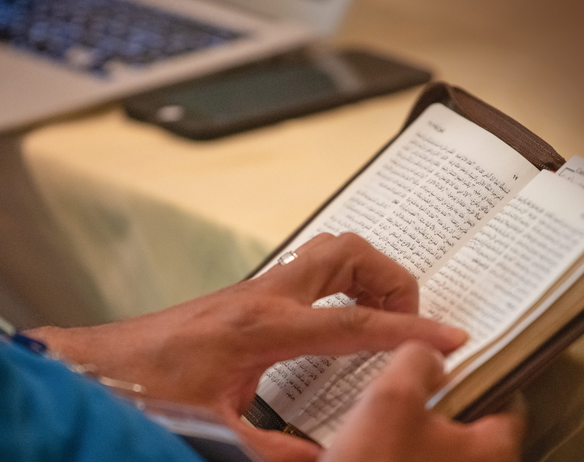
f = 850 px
point (311, 195) depth value - 50.6 cm
3D distance between point (287, 180) and the book page at (404, 229) - 16.6 cm
Euclidean distance point (311, 195) to point (237, 325) - 19.0 cm
deeper object, the book page at (404, 229) vs point (287, 180) - point (287, 180)
point (237, 325) distance from lens - 32.8 cm
point (239, 371) depth from viewpoint - 33.3 cm
